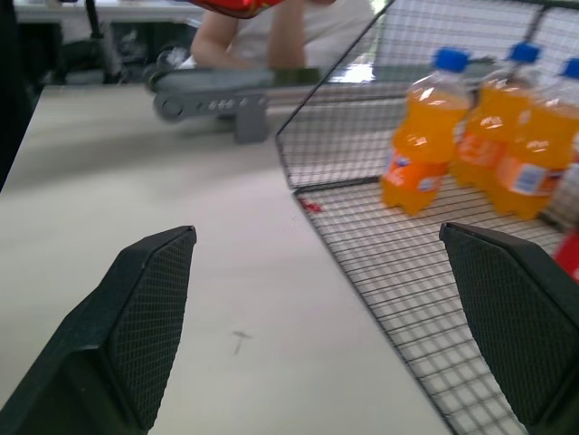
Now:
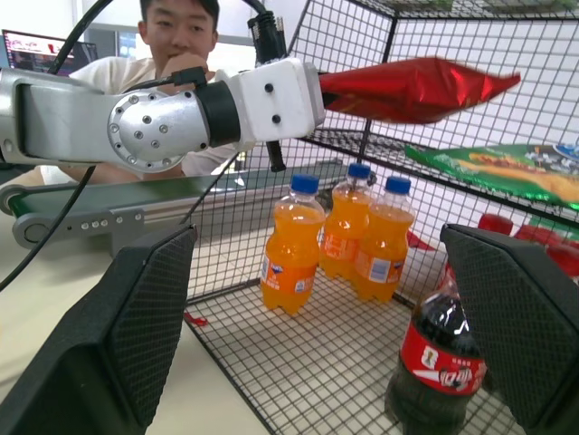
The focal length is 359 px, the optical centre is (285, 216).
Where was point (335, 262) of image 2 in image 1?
[470, 168]
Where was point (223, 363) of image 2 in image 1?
[333, 248]
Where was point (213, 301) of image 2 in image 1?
[329, 191]
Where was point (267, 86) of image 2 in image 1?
out of view
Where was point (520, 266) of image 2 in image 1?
on the gripper
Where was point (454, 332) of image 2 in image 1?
out of view
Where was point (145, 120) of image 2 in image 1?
out of view
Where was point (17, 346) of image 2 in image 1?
[156, 203]
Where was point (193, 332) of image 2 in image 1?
[305, 217]
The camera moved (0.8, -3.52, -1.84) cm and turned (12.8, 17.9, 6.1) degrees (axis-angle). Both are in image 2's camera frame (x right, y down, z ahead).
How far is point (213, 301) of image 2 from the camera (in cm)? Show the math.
Match in image 1: (329, 191)
Lens distortion: small
With the camera's turn undone = (329, 191) rotated by (-12.8, -17.9, -6.1) degrees = (217, 274)
Shift in y = 274 - 301 = -27 px
Pixels from centre = 274 - 216 = 58 px
Depth = (focal length * move down - pixels from centre * move ahead) / shift = (359 * (-3.52) - 58 * (-1.84)) / (-27) = (-1263.68 - (-106.72)) / (-27) = -1156.96 / (-27) = 42.9 cm
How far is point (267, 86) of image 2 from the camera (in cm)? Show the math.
Match in image 1: out of view, so can't triangulate
Estimated depth ≈ 22.9 cm
